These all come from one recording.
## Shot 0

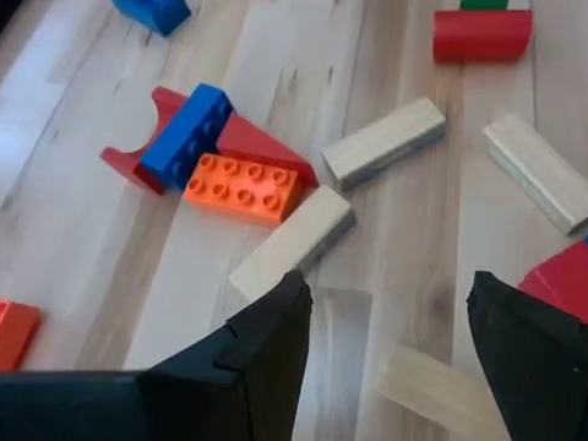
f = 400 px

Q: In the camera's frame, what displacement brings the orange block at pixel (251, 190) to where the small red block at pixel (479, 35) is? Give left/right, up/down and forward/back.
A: 0.140 m right, then 0.102 m up, then 0.026 m forward
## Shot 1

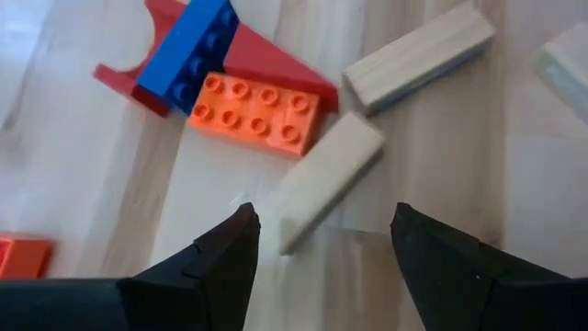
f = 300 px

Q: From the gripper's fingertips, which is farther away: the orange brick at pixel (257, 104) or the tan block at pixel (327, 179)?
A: The orange brick
